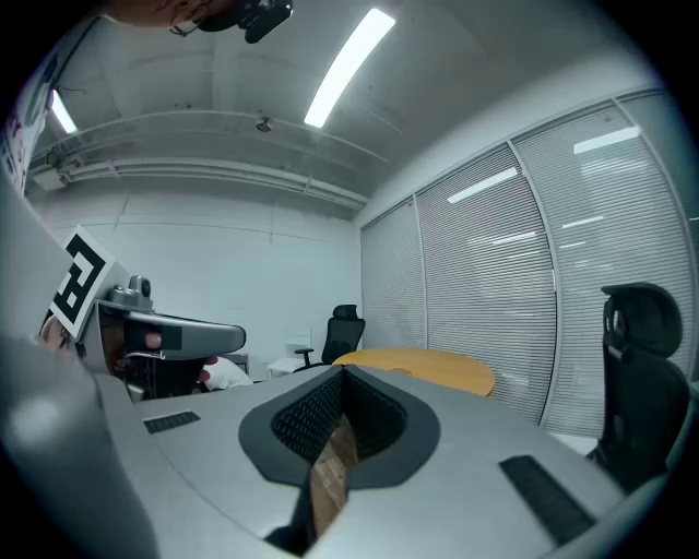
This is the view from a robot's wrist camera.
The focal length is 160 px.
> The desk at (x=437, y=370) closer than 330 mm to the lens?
nope
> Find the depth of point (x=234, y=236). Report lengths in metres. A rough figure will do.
Around 1.78 m.
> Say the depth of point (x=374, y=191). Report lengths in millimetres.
The camera is 2135 mm from point (x=374, y=191).
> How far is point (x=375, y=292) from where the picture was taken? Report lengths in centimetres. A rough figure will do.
206 cm, roughly.
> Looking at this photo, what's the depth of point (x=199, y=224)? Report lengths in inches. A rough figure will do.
That's 62 in.
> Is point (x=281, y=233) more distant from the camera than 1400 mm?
yep
